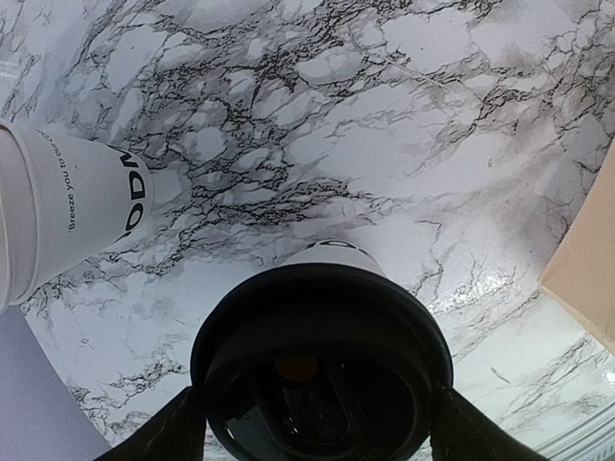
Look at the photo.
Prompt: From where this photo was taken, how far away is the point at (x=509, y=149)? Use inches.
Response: 6.9

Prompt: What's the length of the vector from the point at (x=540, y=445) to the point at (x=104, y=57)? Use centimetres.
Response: 51.6

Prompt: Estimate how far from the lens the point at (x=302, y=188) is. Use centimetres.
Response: 19.4

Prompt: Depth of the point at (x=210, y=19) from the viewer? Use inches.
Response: 6.9

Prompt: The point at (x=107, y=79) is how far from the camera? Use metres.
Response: 0.190

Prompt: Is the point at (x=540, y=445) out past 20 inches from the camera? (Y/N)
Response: N.

